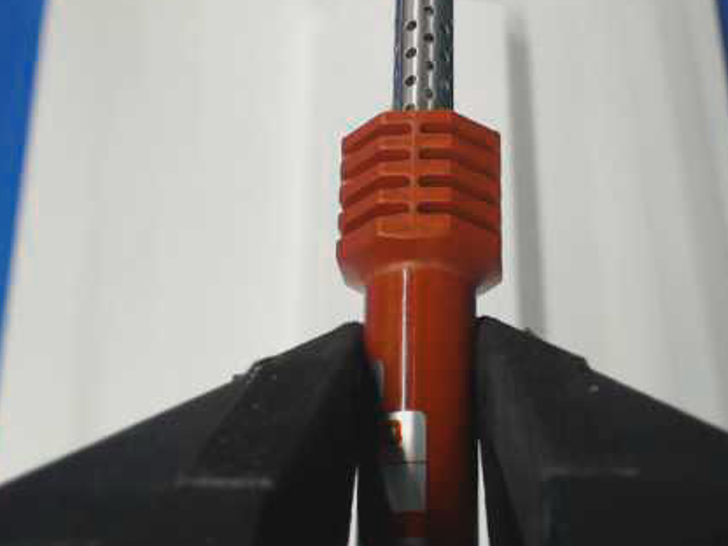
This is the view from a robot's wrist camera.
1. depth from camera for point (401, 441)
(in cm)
14.5cm.
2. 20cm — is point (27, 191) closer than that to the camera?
No.
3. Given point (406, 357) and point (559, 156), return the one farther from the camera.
Point (559, 156).
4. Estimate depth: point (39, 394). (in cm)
31.0cm.
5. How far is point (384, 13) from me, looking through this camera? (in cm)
36.9cm.
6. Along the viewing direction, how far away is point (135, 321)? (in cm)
32.2cm.
